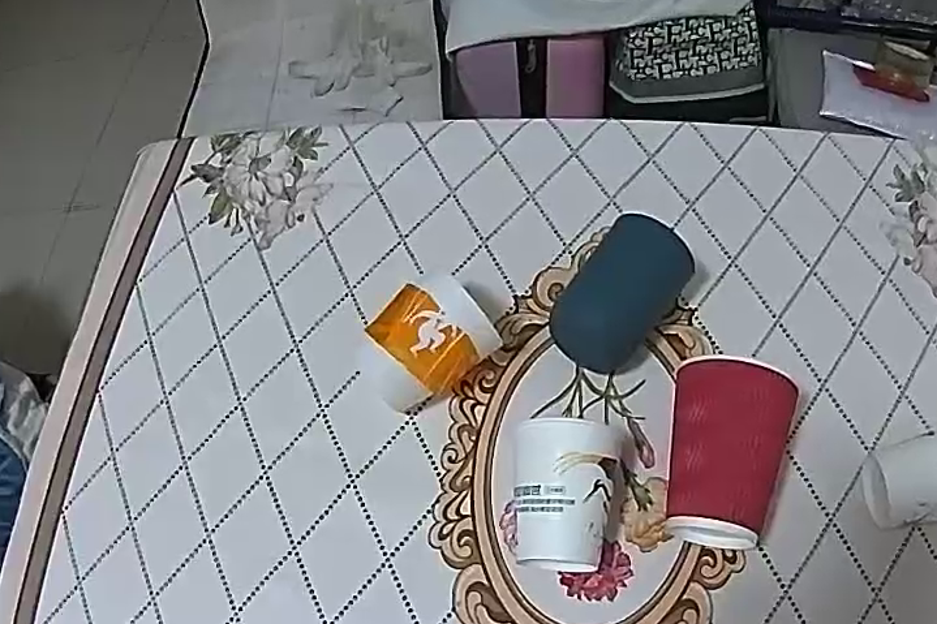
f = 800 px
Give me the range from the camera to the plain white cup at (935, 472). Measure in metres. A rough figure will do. approx. 0.50 m
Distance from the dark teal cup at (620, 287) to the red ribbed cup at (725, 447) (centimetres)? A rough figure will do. approx. 15 cm
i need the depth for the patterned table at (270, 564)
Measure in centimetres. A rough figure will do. approx. 57 cm
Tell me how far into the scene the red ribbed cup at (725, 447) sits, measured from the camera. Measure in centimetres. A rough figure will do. approx. 52 cm
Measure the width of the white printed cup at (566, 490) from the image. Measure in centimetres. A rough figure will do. approx. 7 cm
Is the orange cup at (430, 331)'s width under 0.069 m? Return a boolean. false
